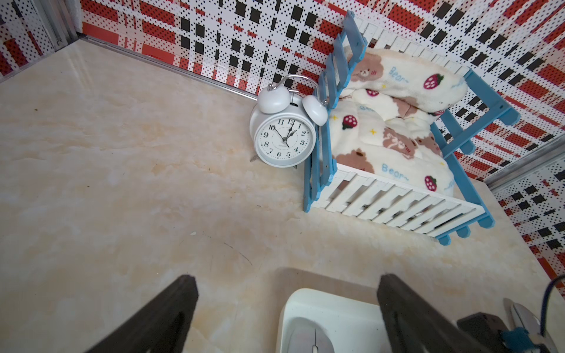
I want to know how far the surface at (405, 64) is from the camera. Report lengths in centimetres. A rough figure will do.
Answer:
About 38 cm from the camera.
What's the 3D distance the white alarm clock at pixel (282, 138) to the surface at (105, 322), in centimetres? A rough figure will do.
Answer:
approx 29 cm
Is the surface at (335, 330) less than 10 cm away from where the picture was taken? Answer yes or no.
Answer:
No.
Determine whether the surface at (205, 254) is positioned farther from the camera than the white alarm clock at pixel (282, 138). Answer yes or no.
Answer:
No.
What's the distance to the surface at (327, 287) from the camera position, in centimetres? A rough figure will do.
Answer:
The camera is 28 cm from the surface at (327, 287).
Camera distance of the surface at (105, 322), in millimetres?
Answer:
Looks like 191 mm.
